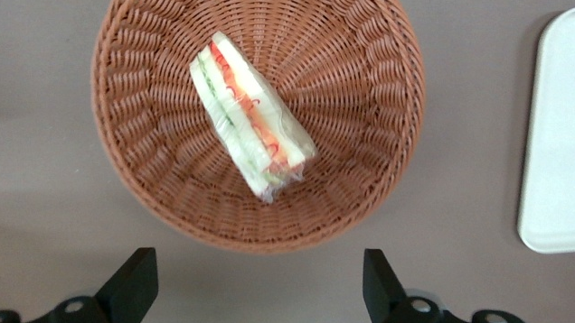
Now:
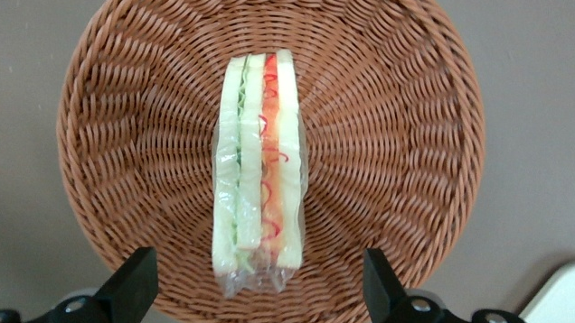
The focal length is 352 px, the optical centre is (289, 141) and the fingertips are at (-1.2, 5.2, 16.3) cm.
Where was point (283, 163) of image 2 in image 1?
[257, 105]
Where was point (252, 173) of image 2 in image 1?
[243, 125]
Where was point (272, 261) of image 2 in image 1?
[284, 166]
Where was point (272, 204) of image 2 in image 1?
[265, 134]
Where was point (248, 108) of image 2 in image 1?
[217, 88]
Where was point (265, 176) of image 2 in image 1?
[252, 121]
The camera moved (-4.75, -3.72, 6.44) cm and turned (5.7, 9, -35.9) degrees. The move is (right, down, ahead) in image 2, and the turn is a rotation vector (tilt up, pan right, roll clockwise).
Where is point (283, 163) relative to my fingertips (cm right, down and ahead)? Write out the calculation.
Same point in image 1: (257, 105)
Lens distortion: small
Without the rotation = (257, 105) rotated by (-5.7, -9, 35.9) degrees = (221, 109)
Disparity in x = 221 − 283 = -62 px
Pixels from centre = 221 − 289 = -68 px
Depth = (focal length × move right − pixels from centre × move ahead) ÷ disparity = (352 × (-4.75) − (-68) × 6.44) ÷ (-62) = (-1672 − (-437.92)) ÷ (-62) = -1234.08 ÷ (-62) = 19.9 cm
Right of the camera = (x − centre x) × depth ÷ focal length = (283 − 289) × 19.9 ÷ 352 = -0.3 cm
Down from the camera = (y − centre y) × depth ÷ focal length = (163 − 141) × 19.9 ÷ 352 = 1.2 cm
From the fingertips = (right, down, depth) − fingertips = (-0.3, 1.2, 19.9) − (-1.2, 5.2, 16.3) = (0.9, -4.0, 3.6) cm
Between the fingers? no
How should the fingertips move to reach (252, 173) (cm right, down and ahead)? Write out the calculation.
Same point in image 1: (243, 125)
Lens distortion: small
Without the rotation = (243, 125) rotated by (-5.7, -9, 35.9) degrees = (197, 116)
Disparity in y = 116 − 173 = -57 px
Pixels from centre = 116 − 141 = -25 px
Depth = (focal length × move down − pixels from centre × move ahead) ÷ disparity = (352 × (-3.72) − (-25) × 6.44) ÷ (-57) = (-1309.44 − (-161)) ÷ (-57) = -1148.44 ÷ (-57) = 20.1 cm
Right of the camera = (x − centre x) × depth ÷ focal length = (252 − 289) × 20.1 ÷ 352 = -2.1 cm
Down from the camera = (y − centre y) × depth ÷ focal length = (173 − 141) × 20.1 ÷ 352 = 1.8 cm
From the fingertips = (right, down, depth) − fingertips = (-2.1, 1.8, 20.1) − (-1.2, 5.2, 16.3) = (-0.9, -3.4, 3.8) cm
Between the fingers? no
